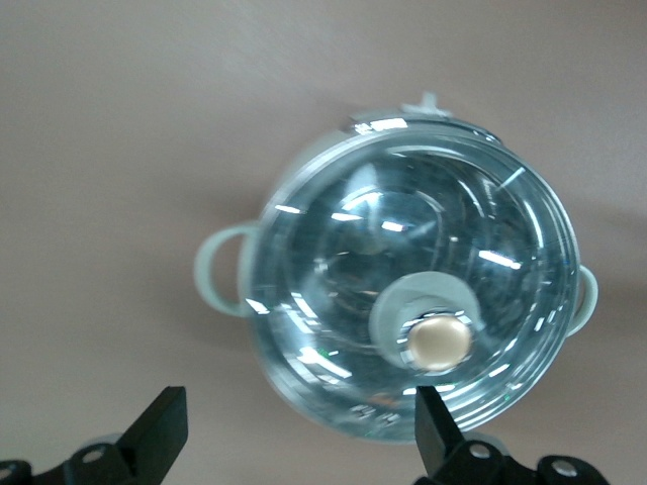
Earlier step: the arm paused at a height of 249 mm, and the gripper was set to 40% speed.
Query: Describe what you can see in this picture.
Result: A pot with a clear lid, a round knob on top and pale side handles sits on a plain beige surface, with two black gripper fingers at the bottom edge.
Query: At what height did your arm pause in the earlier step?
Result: 249 mm
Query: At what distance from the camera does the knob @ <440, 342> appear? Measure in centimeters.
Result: The depth is 22.8 cm.
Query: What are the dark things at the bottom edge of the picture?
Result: They are the two black fingers of your gripper.
